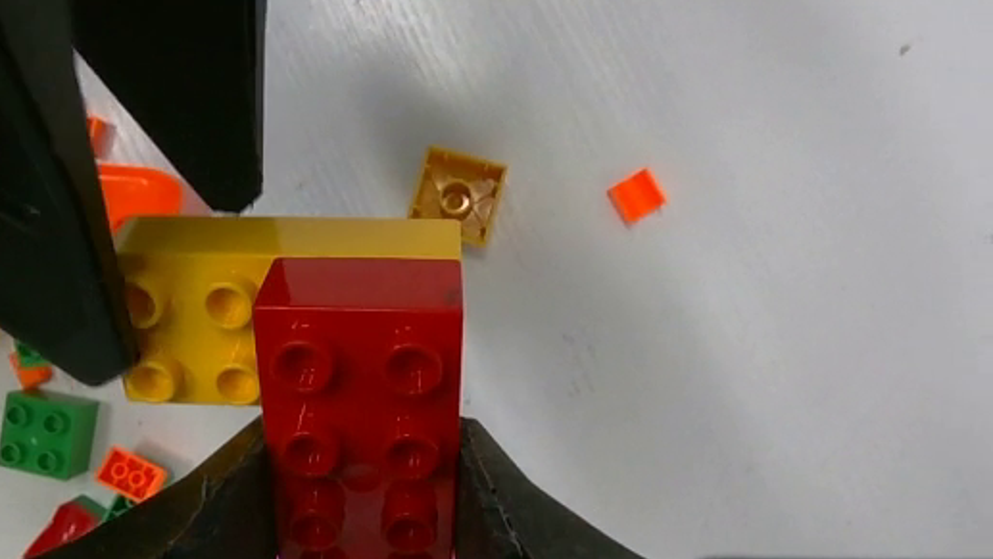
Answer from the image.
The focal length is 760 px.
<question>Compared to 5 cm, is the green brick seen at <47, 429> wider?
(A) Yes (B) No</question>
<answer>B</answer>
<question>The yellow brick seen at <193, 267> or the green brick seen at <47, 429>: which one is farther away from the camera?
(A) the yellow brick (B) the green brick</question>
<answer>B</answer>
